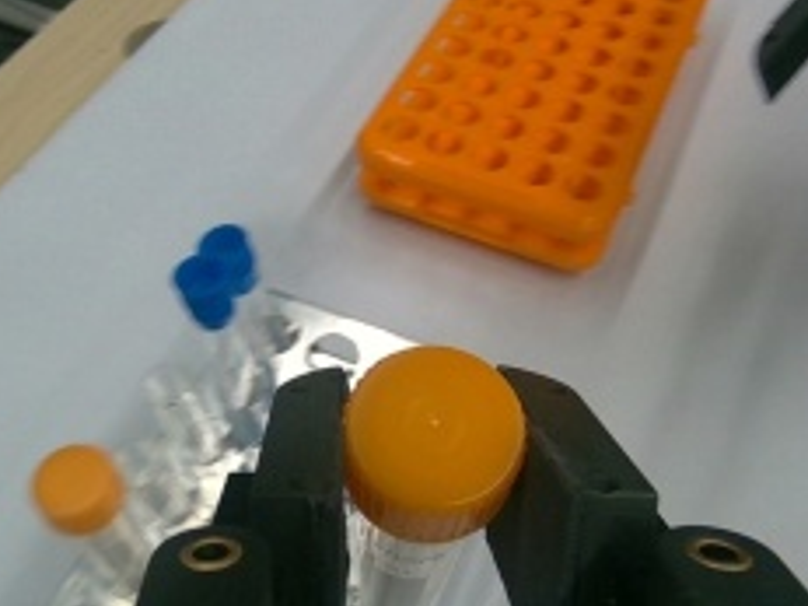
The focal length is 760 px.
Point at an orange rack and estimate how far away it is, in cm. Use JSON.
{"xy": [505, 131], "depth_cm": 36.7}
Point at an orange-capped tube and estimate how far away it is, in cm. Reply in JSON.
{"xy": [435, 418], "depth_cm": 9.0}
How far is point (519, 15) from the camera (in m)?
0.40
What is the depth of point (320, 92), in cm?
44.4
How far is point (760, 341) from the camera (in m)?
0.35
